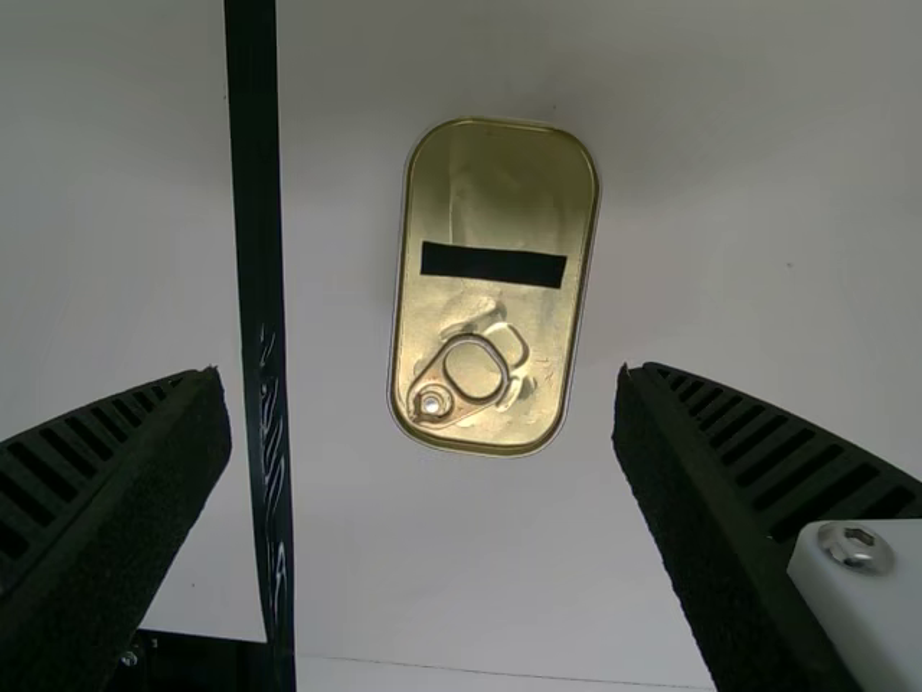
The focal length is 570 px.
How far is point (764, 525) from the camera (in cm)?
7.0
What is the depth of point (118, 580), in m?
0.075
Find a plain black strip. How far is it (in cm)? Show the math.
Location: (442, 260)
Edge pixels: (422, 257), (563, 272)
Span in pixels = sqrt((563 - 422)^2 + (272 - 257)^2) = 142 px
Physical span ≈ 4.2 cm
Depth = focal length * physical span / span in pixels = 570 * 4.2 / 142 = 16.9 cm
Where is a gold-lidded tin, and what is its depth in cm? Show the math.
Location: (500, 202)
Edge pixels: (469, 452), (510, 121)
Span in pixels = sqrt((510 - 469)^2 + (452 - 121)^2) = 334 px
Physical span ≈ 10.0 cm
Depth = focal length * physical span / span in pixels = 570 * 10.0 / 334 = 17.1 cm
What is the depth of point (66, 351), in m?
0.234
